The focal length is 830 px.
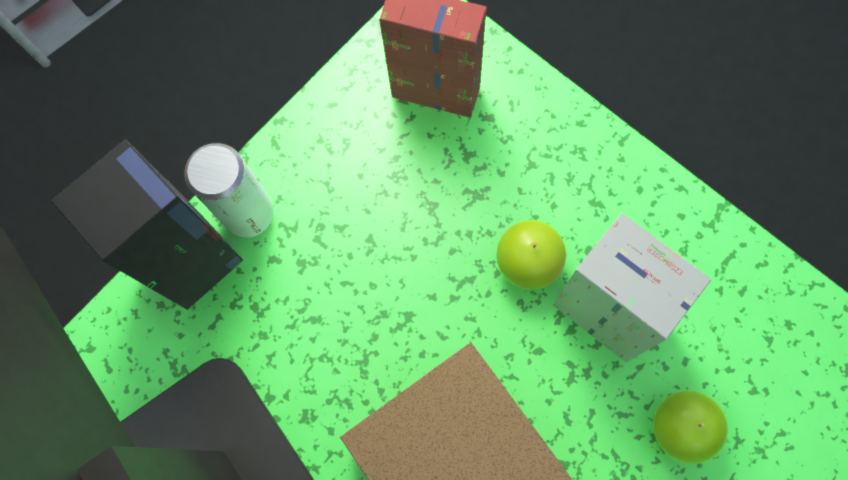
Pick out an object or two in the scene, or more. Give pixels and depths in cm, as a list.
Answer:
- can (229, 189): 72.3 cm

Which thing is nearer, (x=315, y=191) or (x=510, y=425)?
(x=510, y=425)

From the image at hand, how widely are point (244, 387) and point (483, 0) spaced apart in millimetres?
1381

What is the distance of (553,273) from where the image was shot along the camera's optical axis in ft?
2.56

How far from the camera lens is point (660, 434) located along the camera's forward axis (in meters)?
0.75

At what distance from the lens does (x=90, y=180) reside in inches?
25.42

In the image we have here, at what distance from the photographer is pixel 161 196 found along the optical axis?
2.101 ft

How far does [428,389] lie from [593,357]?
7.39 inches

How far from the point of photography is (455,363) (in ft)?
2.35

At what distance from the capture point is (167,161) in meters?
1.87

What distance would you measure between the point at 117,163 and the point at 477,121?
0.38 m

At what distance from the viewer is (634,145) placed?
86.2cm

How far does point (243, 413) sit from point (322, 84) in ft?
1.16

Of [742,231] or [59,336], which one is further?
[742,231]

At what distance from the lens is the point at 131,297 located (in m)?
0.84

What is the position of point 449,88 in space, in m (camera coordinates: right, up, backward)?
(0.025, 0.150, -0.821)

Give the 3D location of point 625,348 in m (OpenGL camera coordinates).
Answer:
(0.185, -0.100, -0.762)

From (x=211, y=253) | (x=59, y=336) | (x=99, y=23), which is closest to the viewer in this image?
(x=59, y=336)
